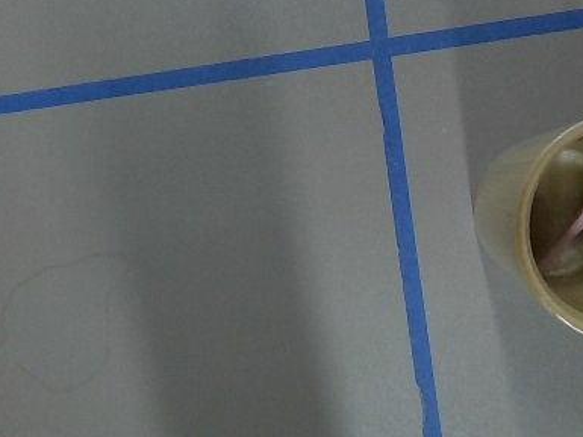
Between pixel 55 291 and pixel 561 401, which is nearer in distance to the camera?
pixel 561 401

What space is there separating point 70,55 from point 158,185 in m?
0.087

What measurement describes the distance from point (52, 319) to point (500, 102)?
27.4cm

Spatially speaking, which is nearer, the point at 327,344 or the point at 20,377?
the point at 327,344

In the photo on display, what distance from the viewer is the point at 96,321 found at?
0.404 meters

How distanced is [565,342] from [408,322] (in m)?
0.085

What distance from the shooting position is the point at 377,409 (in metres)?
0.385

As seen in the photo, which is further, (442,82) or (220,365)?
(220,365)

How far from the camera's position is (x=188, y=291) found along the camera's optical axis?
15.56 inches

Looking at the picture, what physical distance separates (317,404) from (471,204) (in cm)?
13.8

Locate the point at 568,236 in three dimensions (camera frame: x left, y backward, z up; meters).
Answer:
(-0.127, -0.313, -0.009)

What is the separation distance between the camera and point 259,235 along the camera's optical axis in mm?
387

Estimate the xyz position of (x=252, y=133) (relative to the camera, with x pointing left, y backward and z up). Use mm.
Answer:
(21, -383, 46)

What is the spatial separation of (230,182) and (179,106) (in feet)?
0.164

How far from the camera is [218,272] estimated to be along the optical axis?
392 millimetres

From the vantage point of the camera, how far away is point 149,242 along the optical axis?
39.6 cm

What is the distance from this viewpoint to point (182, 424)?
0.402 meters

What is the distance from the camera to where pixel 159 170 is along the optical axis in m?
0.392

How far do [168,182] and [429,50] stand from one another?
15.9cm

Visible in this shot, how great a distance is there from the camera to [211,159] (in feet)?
1.271

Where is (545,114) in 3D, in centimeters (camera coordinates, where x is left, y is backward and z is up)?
(-13.5, -35.9, 5.5)
